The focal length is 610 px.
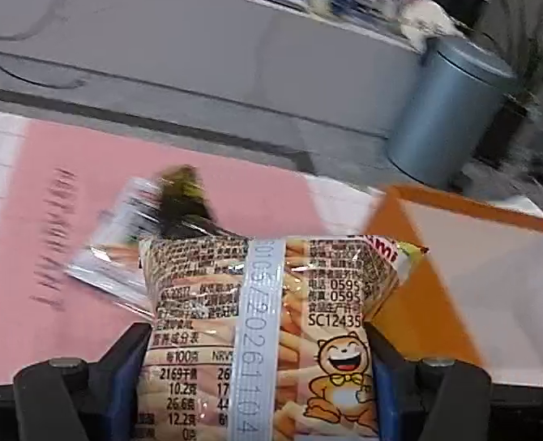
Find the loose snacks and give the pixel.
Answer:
[126,242]

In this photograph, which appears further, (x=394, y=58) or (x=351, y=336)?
(x=394, y=58)

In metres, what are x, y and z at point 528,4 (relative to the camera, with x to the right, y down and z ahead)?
(0.940, -0.775, 1.971)

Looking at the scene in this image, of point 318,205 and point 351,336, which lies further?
point 318,205

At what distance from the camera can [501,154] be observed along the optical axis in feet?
6.67

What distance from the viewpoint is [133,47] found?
1.55 metres

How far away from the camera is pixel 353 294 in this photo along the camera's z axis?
134mm

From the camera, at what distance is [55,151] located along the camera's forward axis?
21.02 inches

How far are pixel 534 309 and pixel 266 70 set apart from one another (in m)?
1.25

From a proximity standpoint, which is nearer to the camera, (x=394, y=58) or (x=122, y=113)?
(x=122, y=113)

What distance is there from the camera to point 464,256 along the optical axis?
51.7 centimetres

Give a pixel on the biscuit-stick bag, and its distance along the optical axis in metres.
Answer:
(259, 348), 0.126 metres

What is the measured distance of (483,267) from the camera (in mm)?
533

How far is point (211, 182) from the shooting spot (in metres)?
0.58

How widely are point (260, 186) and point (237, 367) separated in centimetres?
49.2

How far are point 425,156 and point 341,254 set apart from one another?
163.8cm

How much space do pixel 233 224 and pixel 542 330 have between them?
0.32 m

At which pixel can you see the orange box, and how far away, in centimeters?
[485,267], 53.3 centimeters

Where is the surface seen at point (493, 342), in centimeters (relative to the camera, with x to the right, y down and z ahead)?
(20.7, 11.5, 53.6)

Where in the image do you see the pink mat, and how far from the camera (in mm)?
[20,267], 411 mm

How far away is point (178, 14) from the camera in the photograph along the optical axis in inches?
59.52
